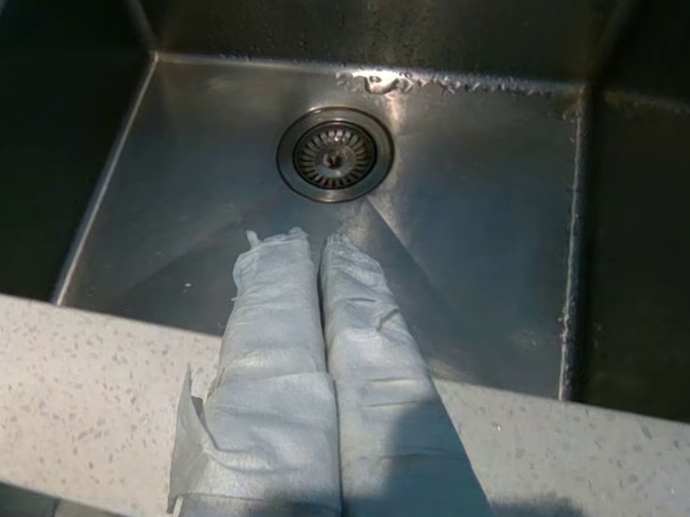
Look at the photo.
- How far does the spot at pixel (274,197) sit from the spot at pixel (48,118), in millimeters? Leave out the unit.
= 212
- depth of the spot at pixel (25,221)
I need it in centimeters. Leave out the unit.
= 50.2
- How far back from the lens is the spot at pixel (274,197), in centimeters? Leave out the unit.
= 58.0
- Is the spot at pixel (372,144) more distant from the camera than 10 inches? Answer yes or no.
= Yes
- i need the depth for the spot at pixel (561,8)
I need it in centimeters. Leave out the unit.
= 53.4
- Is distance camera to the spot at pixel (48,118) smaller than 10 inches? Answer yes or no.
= No
